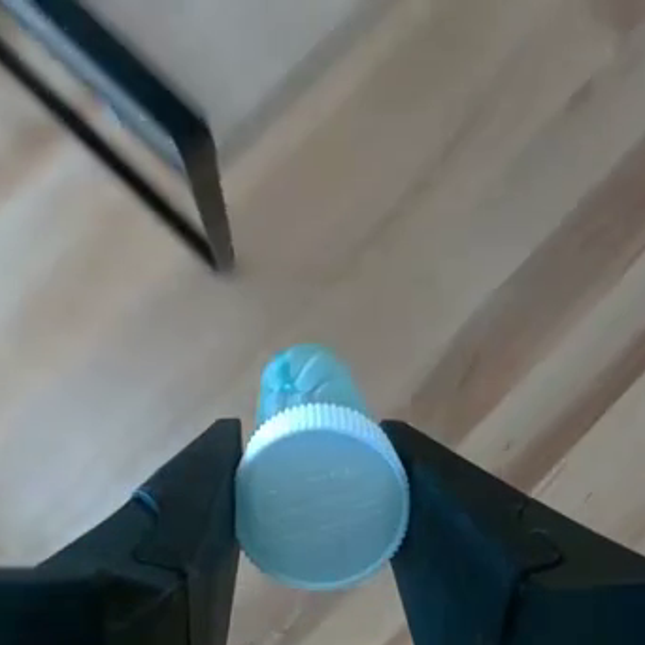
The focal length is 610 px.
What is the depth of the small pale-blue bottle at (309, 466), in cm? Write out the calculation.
Actual span ≈ 2.3 cm
Edges: (238, 466), (402, 466)
Apparent span = 402 - 238 = 164 px
Depth = focal length · actual span / apparent span = 610 · 2.3 / 164 = 8.6 cm
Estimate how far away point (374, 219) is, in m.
0.331
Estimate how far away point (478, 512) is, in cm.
7.1
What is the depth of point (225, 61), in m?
0.336
